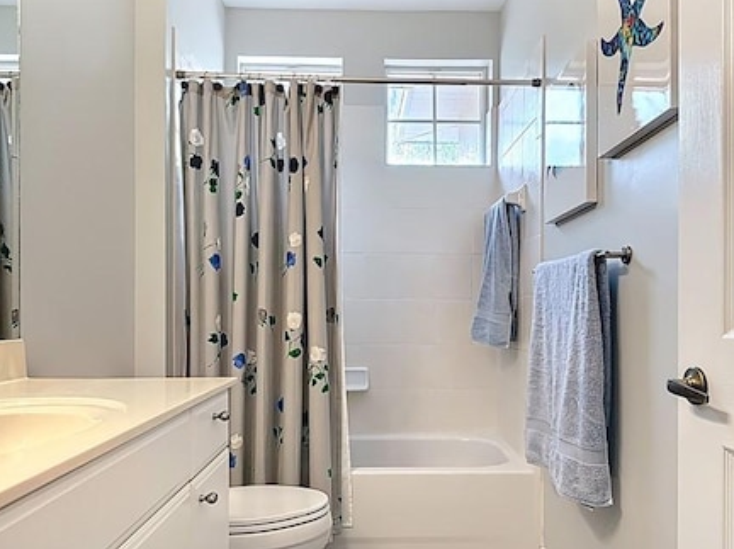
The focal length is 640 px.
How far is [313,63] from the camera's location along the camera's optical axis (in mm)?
3411

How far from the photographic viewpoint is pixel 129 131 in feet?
6.96

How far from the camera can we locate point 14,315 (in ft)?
5.53

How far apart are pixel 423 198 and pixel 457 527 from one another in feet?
5.36

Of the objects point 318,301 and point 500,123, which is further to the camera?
point 500,123

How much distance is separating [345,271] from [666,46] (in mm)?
2107

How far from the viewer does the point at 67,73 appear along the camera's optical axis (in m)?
1.85

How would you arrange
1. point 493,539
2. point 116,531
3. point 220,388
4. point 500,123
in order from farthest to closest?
point 500,123, point 493,539, point 220,388, point 116,531

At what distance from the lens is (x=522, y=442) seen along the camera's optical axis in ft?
8.81

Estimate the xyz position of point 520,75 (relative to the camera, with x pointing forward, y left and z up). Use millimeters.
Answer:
(2835, -687, 881)

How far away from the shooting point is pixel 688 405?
39.0 inches

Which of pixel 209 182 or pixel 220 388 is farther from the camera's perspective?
pixel 209 182

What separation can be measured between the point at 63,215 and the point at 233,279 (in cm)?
64

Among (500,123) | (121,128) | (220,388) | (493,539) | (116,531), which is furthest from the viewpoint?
(500,123)

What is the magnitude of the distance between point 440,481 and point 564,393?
87cm

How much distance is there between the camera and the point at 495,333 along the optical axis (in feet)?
9.38

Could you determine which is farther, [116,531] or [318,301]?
[318,301]

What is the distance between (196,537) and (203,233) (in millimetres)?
1259

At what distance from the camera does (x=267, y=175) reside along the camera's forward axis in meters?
2.37

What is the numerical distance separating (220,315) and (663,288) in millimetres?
1512

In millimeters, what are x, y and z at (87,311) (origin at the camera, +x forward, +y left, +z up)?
(1909, 818, -112)

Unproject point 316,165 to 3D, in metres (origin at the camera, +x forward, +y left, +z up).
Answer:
(2.38, 0.18, 0.40)

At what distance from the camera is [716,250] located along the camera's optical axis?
90cm
